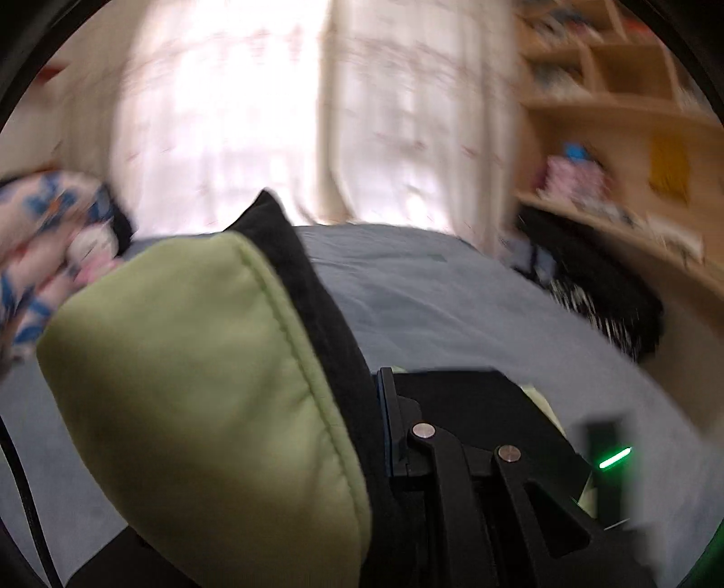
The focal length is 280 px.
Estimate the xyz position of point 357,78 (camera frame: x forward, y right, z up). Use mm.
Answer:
(867, -13, 950)

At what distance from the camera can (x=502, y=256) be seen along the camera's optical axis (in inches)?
49.49

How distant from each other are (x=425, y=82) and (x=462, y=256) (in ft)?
2.748

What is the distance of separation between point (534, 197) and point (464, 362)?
954 millimetres

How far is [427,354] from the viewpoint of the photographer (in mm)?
428

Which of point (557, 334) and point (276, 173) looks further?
point (276, 173)

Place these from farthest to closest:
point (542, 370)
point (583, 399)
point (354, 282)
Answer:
1. point (354, 282)
2. point (542, 370)
3. point (583, 399)

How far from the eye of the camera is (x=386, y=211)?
1189 millimetres

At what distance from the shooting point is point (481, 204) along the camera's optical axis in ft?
3.838

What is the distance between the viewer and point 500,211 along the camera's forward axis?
121.8 centimetres

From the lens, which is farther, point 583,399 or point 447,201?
point 447,201

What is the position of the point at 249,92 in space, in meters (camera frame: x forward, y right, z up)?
(0.817, -0.452, 0.877)

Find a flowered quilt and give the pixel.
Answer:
[41, 235]

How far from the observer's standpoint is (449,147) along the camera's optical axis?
1064 millimetres

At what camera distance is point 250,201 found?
104.5 centimetres

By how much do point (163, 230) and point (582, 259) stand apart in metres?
1.674

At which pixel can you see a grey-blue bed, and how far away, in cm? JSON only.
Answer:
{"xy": [444, 299], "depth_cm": 59.5}

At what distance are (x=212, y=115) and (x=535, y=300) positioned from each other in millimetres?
1325

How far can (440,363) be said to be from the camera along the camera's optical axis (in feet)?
1.344
